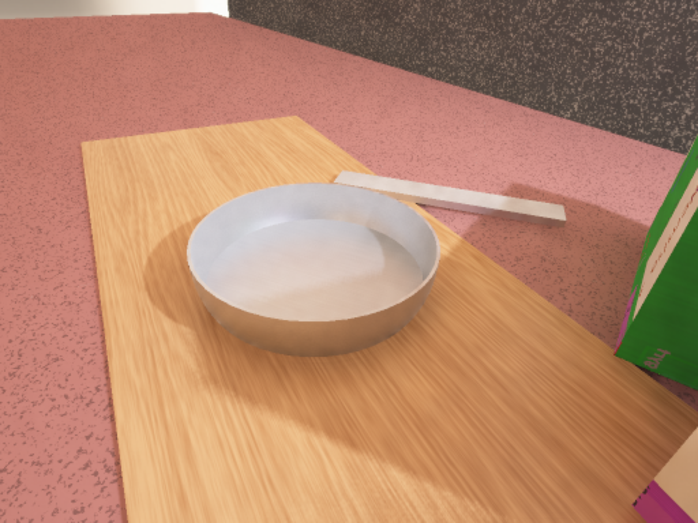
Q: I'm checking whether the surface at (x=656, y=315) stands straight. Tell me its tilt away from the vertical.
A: 0 deg
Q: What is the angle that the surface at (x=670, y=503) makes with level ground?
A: 90 deg
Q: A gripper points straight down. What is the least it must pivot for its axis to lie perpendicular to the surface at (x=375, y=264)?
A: 0 deg
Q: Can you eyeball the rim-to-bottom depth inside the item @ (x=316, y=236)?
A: 2.6 cm
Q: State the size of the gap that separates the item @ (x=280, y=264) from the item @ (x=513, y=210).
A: 4.9 cm
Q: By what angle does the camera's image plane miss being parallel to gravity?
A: 36 deg
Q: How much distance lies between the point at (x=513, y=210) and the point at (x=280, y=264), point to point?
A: 18.5 cm
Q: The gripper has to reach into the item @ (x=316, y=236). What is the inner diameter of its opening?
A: 13.8 cm
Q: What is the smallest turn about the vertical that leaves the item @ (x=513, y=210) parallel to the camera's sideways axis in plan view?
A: 17 deg
